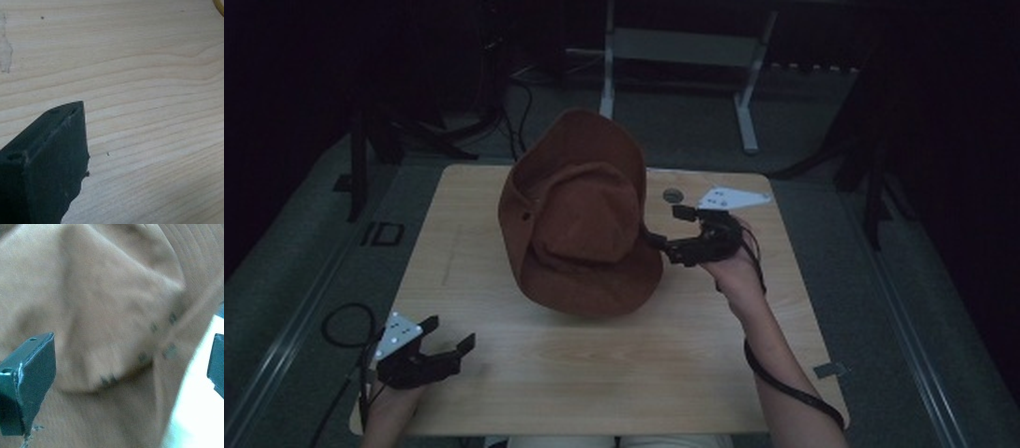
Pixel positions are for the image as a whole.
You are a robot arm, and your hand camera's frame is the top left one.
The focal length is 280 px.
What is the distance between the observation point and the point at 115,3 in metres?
0.255

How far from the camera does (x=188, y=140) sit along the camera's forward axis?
0.151 m

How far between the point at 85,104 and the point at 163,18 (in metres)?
0.115

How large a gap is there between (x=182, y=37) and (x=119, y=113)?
9.5 cm

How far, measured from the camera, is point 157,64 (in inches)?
7.69

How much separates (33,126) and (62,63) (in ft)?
0.385

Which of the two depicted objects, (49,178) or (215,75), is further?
(215,75)

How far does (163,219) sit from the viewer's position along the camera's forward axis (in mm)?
123

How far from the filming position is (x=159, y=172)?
0.139m

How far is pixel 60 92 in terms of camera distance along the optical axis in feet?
0.588

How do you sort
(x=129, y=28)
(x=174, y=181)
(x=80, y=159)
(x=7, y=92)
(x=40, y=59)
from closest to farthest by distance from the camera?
(x=80, y=159), (x=174, y=181), (x=7, y=92), (x=40, y=59), (x=129, y=28)

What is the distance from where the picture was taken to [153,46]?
21.0cm

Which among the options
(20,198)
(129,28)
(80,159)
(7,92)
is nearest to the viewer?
(20,198)

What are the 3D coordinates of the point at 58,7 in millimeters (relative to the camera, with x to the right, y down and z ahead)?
(-43, -87, 248)

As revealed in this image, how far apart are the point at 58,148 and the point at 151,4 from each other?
209 millimetres

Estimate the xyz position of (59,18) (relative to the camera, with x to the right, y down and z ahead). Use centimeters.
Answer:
(-4.0, -7.3, 23.6)

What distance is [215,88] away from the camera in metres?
0.178

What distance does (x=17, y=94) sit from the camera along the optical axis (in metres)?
0.178

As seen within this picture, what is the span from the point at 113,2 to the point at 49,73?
107mm

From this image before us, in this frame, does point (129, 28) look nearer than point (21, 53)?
No

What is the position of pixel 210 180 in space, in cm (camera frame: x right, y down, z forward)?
(4.8, 3.4, 13.4)

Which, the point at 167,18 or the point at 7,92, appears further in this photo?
the point at 167,18
